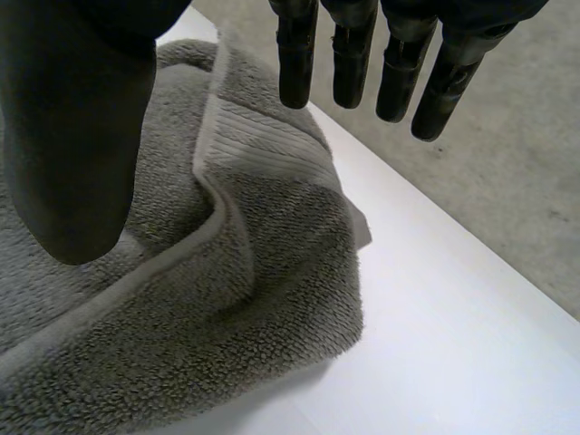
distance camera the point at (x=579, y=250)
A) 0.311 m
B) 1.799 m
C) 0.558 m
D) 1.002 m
C
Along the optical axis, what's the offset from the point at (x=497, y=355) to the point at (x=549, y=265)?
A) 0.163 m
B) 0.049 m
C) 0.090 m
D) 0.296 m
A
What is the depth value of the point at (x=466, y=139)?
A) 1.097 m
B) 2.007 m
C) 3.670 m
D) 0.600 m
D
